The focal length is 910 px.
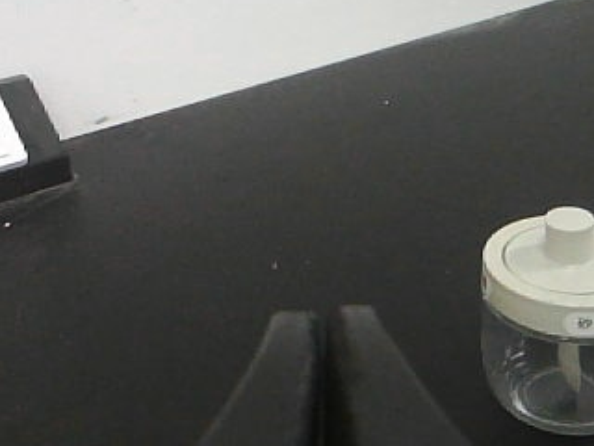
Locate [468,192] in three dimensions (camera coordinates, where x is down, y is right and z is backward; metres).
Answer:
(-0.022, 0.124, -0.659)

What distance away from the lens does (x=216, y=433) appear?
0.086 m

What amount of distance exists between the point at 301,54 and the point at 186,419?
512 mm

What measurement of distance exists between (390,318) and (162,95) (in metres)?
0.400

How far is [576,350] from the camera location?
0.397 m

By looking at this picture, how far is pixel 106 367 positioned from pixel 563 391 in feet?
0.816

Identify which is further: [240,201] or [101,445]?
[240,201]

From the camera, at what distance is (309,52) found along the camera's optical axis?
912 mm

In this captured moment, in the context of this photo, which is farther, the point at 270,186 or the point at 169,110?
the point at 169,110

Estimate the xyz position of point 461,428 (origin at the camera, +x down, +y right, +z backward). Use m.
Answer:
(0.098, 0.079, -0.450)

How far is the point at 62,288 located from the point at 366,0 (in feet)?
1.571

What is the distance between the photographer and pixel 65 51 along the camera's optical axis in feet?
2.567

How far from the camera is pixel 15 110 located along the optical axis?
737 mm

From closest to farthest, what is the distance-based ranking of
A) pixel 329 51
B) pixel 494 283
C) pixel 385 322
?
pixel 494 283 < pixel 385 322 < pixel 329 51

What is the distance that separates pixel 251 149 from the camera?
759mm

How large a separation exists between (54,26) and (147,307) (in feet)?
1.041

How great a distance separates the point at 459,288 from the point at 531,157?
19.0 centimetres

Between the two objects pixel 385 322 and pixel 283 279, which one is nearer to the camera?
pixel 385 322

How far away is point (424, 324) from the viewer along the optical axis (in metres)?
0.525

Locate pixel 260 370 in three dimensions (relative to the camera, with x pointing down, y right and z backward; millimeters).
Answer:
(16, -4, -101)

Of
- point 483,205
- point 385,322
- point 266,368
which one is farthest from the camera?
point 483,205

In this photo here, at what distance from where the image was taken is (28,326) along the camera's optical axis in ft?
1.850

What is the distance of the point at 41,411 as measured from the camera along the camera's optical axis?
493 millimetres
